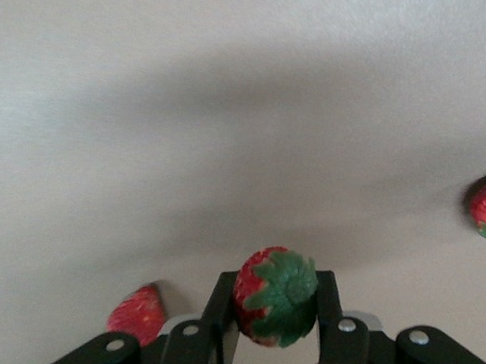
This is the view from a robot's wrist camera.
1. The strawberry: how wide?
1.1 in
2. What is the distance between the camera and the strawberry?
5.3 in
